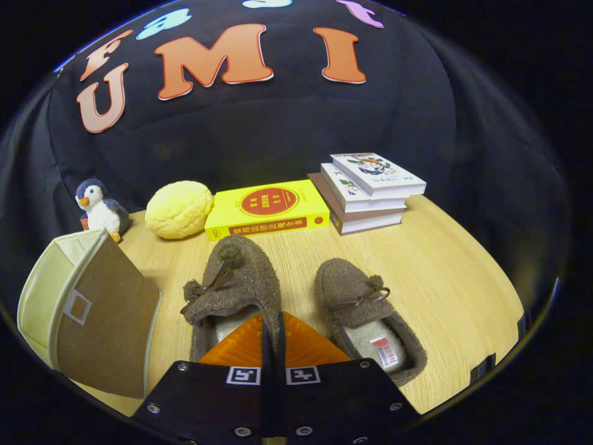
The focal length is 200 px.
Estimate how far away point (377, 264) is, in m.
0.31
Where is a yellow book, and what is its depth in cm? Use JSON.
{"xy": [269, 209], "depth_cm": 43.1}
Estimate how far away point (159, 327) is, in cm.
23.5
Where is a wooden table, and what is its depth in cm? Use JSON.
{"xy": [429, 272], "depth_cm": 27.0}
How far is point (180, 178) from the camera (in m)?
0.63
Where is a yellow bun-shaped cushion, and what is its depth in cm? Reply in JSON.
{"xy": [179, 209], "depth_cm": 37.1}
